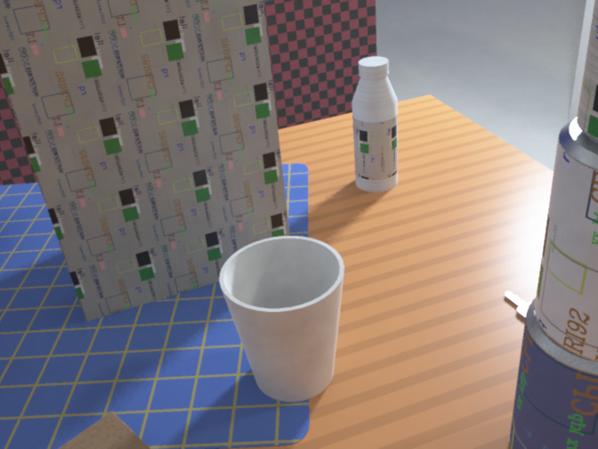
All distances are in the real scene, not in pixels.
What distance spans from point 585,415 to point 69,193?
1.259 ft

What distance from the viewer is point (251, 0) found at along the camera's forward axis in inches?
18.70

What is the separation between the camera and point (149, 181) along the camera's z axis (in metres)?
0.513

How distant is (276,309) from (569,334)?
0.168 m

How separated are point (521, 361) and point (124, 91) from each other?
0.329m

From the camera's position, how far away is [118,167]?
49.8cm

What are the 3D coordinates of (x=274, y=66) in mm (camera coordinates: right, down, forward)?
(-40, -255, 1032)

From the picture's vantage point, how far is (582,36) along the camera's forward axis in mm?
2022

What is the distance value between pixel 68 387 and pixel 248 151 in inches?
9.27

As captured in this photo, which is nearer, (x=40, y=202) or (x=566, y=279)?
(x=566, y=279)

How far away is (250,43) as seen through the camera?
19.31 inches

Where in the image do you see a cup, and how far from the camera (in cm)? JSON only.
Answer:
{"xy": [288, 334], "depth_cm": 41.2}

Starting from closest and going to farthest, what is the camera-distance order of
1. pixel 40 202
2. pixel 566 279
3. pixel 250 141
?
1. pixel 566 279
2. pixel 250 141
3. pixel 40 202

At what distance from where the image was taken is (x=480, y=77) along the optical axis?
260.0cm

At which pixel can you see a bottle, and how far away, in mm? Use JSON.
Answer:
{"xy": [375, 127], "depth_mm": 660}

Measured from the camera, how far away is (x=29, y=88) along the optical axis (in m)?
0.446

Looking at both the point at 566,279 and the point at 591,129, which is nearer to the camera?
the point at 591,129

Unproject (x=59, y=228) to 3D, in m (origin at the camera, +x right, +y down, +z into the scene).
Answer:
(-0.190, 0.003, 0.504)

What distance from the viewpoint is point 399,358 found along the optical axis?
1.597ft
